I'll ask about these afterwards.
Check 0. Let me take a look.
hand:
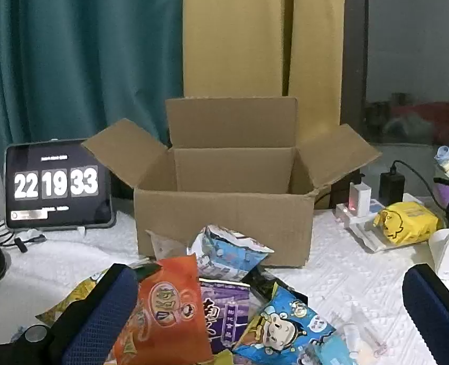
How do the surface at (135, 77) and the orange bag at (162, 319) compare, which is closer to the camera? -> the orange bag at (162, 319)
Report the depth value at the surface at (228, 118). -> about 639 millimetres
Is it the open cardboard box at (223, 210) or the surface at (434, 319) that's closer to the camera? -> the surface at (434, 319)
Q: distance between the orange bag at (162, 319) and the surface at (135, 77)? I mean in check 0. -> about 471 millimetres
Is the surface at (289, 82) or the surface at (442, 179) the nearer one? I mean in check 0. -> the surface at (442, 179)
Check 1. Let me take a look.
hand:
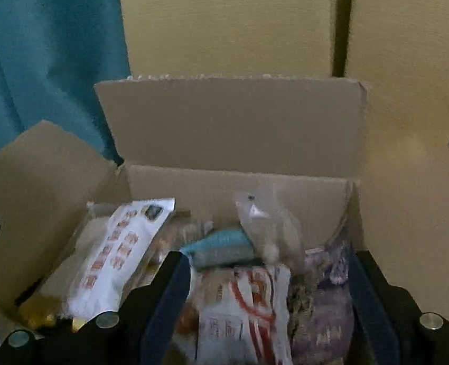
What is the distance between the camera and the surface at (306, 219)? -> about 348 millimetres
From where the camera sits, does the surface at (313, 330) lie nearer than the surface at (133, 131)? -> yes
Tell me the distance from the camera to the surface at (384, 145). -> about 274 millimetres
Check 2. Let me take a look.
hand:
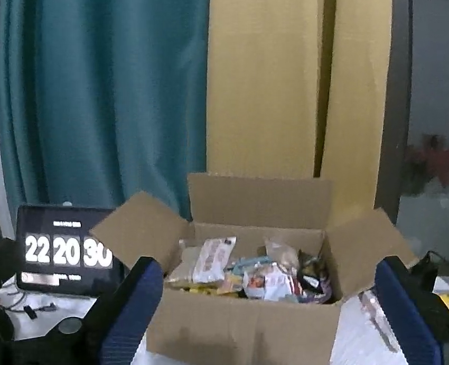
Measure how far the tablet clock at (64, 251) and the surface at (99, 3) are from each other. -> about 483 millimetres
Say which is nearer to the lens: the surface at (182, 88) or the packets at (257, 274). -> the packets at (257, 274)
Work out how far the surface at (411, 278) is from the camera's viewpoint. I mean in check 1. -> about 180 millimetres
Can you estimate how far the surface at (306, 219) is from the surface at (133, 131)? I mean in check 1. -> about 211 millimetres
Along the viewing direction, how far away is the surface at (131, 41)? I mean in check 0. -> about 580 millimetres
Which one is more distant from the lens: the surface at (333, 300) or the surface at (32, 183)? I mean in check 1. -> the surface at (32, 183)
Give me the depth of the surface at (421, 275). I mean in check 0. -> about 86 millimetres
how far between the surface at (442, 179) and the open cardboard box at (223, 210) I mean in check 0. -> about 379 millimetres
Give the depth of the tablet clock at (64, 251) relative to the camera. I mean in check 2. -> about 575 millimetres
